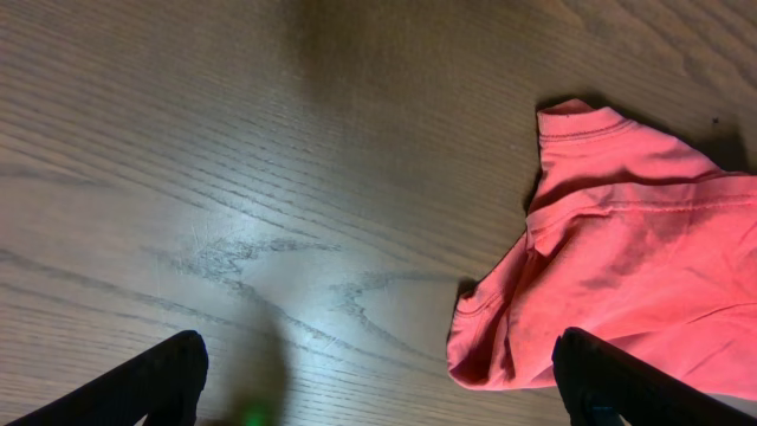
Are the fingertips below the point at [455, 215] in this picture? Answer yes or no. Yes.
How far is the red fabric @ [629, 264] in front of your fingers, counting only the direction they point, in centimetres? 13.5 centimetres.
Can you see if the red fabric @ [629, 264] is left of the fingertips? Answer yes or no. No.
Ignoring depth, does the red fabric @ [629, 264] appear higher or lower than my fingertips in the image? Higher.
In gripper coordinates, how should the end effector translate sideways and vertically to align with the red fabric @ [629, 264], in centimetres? 16.0 centimetres right, 6.5 centimetres down.
